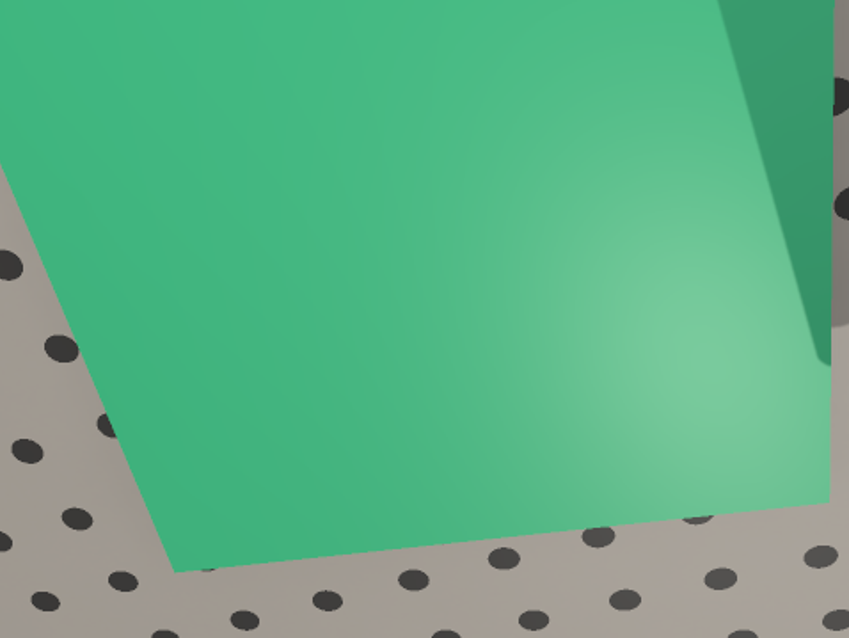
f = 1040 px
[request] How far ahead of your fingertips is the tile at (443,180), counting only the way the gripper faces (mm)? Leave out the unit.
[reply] 14
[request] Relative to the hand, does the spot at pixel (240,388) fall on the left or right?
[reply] left
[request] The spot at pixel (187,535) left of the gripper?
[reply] Yes.
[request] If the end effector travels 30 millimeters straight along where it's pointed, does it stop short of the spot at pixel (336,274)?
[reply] No.
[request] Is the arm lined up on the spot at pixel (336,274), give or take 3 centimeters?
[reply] Yes.
